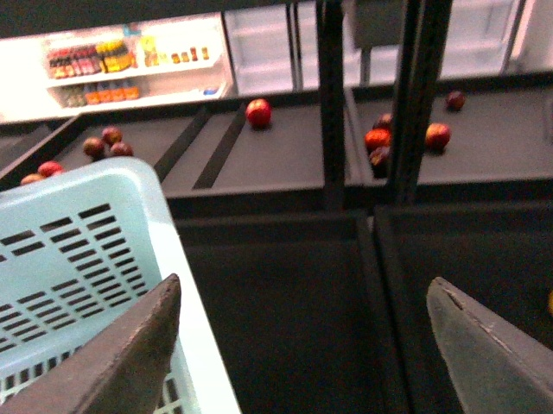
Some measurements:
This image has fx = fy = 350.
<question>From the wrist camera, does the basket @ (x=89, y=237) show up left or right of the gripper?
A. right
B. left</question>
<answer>B</answer>
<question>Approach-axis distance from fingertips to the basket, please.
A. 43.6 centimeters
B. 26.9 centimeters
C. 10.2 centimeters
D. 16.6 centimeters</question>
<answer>D</answer>
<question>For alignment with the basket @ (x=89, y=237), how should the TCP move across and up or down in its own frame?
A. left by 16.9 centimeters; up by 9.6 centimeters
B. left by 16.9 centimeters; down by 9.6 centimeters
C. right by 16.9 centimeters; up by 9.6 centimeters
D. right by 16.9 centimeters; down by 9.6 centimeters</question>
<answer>B</answer>
